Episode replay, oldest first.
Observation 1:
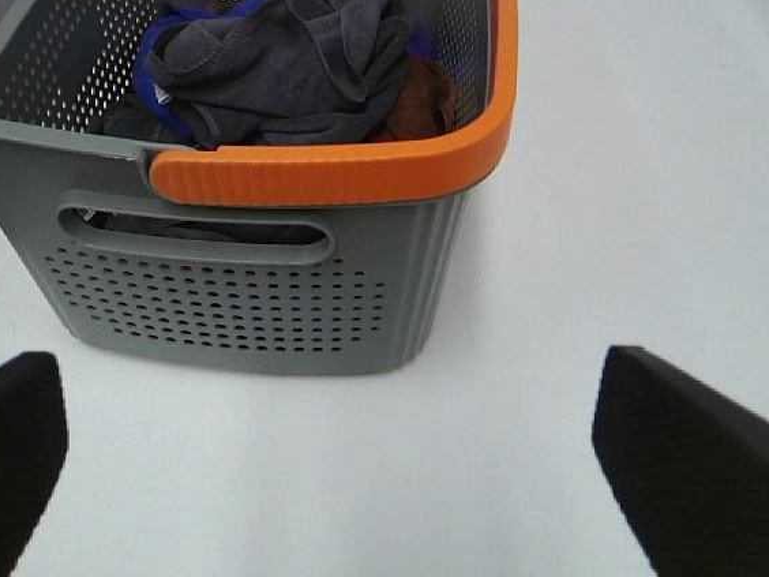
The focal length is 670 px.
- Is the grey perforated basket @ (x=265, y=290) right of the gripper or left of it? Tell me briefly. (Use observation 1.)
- Left for the grey perforated basket @ (x=265, y=290).
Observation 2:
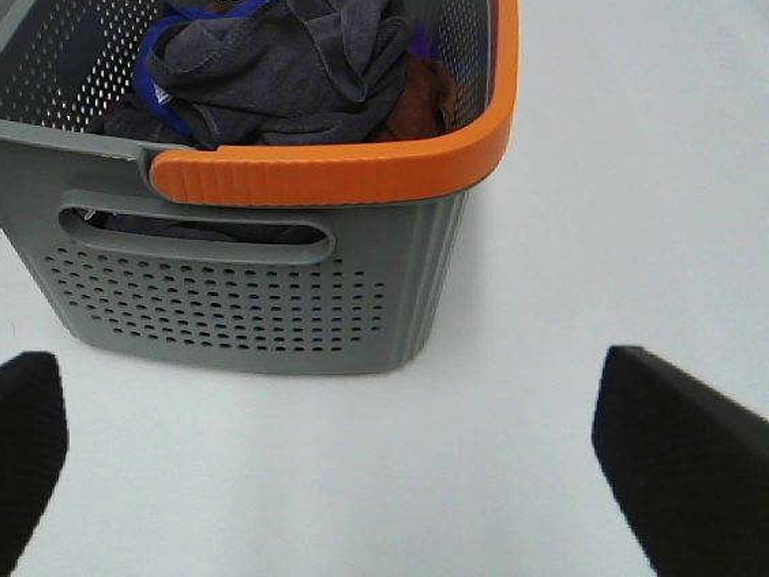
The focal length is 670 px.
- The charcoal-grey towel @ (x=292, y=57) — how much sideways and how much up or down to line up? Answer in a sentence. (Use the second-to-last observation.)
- I'd say 1.8 cm left and 2.0 cm up.
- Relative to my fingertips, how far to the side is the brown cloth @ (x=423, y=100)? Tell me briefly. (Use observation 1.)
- Approximately 6.8 cm right.
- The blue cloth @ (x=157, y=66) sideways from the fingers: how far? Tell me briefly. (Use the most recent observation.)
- Around 9.9 cm left.
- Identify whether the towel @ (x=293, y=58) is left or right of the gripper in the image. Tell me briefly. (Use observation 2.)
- Left, judging by the image.
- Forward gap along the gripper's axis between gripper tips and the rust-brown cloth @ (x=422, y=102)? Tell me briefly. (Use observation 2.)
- 34.7 cm forward.
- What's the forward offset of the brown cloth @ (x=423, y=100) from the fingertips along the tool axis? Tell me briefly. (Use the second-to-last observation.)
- Something like 34.8 cm.
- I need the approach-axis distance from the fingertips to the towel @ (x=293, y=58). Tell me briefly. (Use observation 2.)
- Approximately 31.0 cm.
